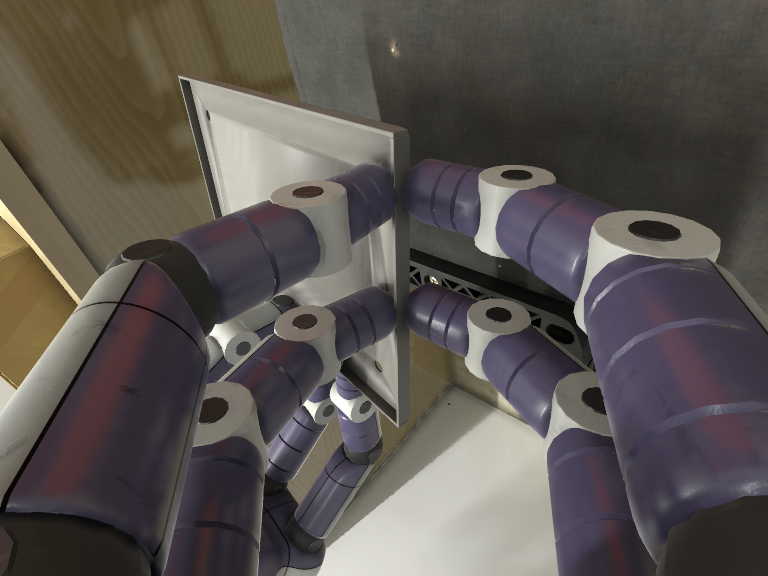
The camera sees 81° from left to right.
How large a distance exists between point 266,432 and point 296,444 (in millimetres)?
234

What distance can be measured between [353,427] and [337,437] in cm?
94.2

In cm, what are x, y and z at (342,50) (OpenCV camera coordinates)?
(-3.6, -20.8, 39.2)

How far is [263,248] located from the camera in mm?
128

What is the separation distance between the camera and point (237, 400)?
150 millimetres

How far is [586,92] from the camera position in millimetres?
280

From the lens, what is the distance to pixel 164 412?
0.077m

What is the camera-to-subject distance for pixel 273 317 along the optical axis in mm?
309

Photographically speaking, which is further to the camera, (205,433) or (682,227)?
(205,433)

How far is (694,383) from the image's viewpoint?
0.223ft

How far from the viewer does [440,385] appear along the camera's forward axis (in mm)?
1576

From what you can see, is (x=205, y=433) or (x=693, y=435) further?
(x=205, y=433)

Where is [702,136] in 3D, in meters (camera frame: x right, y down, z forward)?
(0.180, -0.086, 0.253)

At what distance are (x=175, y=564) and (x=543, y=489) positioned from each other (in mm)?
1392

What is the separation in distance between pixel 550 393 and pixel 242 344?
209mm

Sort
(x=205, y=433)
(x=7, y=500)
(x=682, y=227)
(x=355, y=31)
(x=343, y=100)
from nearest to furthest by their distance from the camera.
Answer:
1. (x=7, y=500)
2. (x=682, y=227)
3. (x=205, y=433)
4. (x=355, y=31)
5. (x=343, y=100)

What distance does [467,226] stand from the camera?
0.163m

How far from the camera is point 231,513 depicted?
0.390 feet

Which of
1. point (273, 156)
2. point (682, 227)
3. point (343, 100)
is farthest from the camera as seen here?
point (343, 100)

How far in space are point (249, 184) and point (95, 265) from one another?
451mm

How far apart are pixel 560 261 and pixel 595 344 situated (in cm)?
3.4

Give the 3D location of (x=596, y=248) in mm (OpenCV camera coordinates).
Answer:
(53, -10, 112)

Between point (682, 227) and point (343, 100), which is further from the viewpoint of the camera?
point (343, 100)
